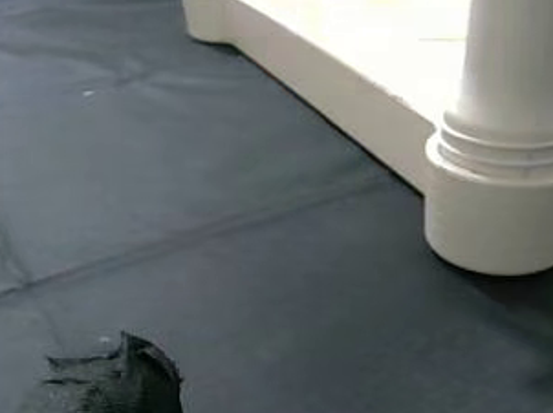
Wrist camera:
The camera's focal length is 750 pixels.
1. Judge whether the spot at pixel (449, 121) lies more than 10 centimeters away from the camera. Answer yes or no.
yes
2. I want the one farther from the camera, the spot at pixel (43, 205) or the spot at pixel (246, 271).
the spot at pixel (43, 205)
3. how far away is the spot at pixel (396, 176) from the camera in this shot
29.5 centimeters
